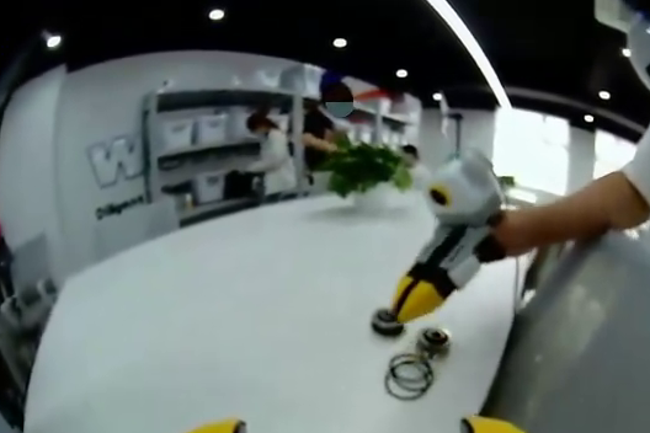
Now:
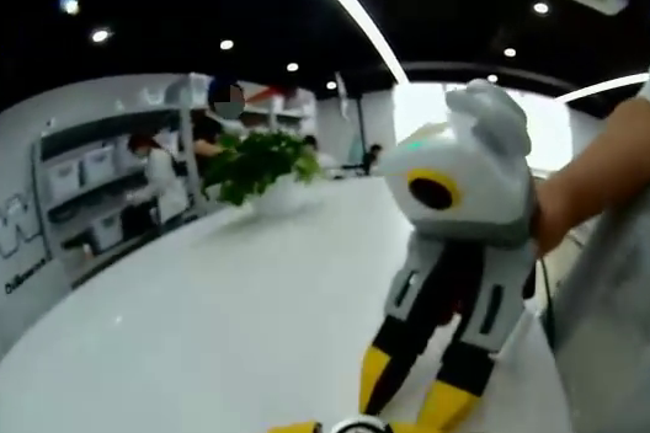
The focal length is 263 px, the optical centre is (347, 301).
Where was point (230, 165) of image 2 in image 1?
[341, 164]
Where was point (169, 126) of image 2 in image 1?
[280, 107]
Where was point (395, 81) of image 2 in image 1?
[498, 104]
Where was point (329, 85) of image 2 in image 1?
[435, 96]
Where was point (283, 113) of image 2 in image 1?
[389, 116]
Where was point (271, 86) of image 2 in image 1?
[380, 87]
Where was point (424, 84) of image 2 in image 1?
[525, 112]
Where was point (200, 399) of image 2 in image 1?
[312, 294]
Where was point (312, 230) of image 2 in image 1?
[396, 229]
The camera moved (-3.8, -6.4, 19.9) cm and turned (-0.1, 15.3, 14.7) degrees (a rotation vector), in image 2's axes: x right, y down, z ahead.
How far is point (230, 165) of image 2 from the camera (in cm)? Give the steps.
Match in image 1: (341, 164)
Lens distortion: too large to triangulate
Estimated depth ≈ 60.7 cm
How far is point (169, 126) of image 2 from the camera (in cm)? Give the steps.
Match in image 1: (280, 107)
Lens distortion: too large to triangulate
Estimated depth ≈ 173.7 cm
